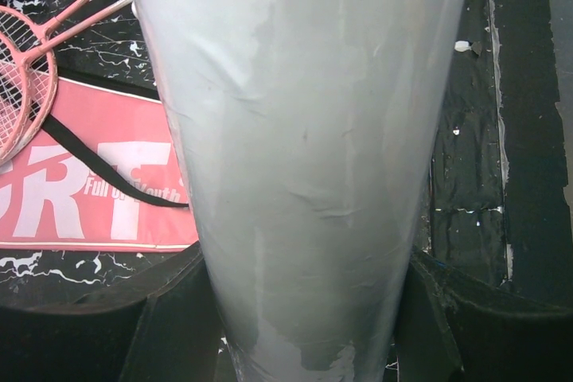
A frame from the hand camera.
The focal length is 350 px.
Input: A vertical partition drawn in the image halfway between the tube at pixel 300,83 and the racket at pixel 19,77 splits the picture in two. Which part holds the tube at pixel 300,83: left or right?
[A] right [B] left
Output: [A] right
Input: Panning a tight window horizontally from the tube at pixel 300,83 toward the racket at pixel 19,77: is that a pan to the left or right?
[A] right [B] left
Output: [B] left
Input: If the camera faces along -z, as in OpenGL, which would have the smaller z coordinate, the racket at pixel 19,77 or the tube at pixel 300,83?
[A] the racket [B] the tube
Output: [A] the racket
